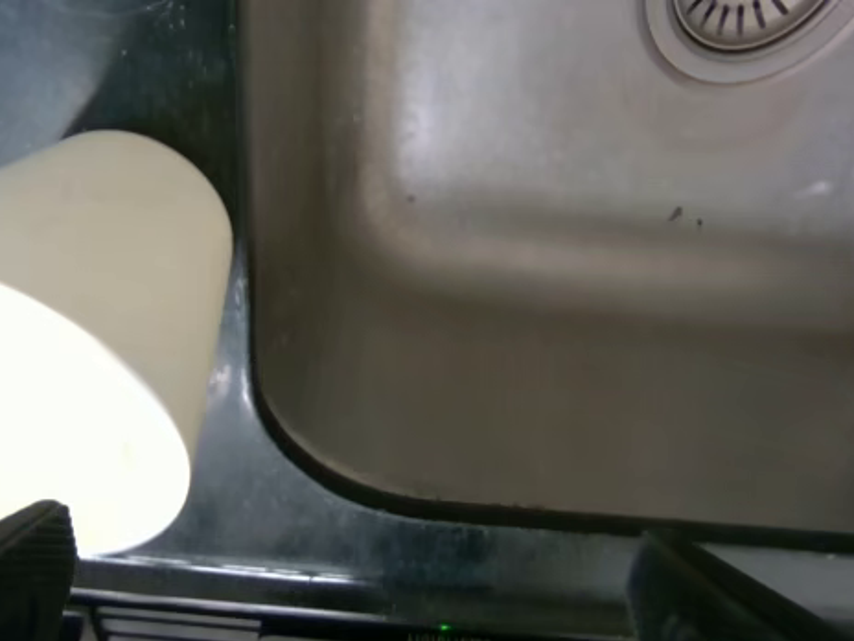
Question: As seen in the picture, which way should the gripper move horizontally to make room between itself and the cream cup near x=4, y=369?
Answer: right

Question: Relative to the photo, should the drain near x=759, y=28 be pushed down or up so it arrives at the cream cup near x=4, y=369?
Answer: down

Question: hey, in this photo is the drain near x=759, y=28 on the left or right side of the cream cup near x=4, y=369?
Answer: right

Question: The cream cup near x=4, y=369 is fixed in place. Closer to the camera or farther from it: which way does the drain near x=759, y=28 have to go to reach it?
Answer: closer

